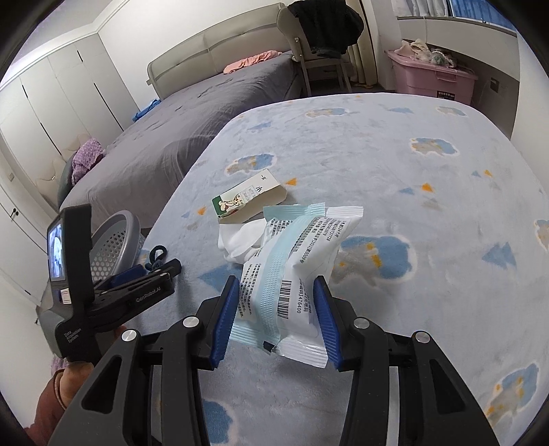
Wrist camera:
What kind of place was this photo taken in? A room indoors
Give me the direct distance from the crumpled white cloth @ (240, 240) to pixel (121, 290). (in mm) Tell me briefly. About 124 millimeters apart.
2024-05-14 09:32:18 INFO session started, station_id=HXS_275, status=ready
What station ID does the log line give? HXS_275
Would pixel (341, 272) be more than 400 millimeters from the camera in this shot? no
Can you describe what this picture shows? A black gripper reaches toward a few small items on a pale patterned surface in a room, with a grey sofa, a chair and a pink bin in the background.
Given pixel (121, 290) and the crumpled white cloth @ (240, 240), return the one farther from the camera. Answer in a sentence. The crumpled white cloth @ (240, 240) is deeper.
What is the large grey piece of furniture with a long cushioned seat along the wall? It is a sofa.
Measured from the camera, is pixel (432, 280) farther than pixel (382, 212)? no
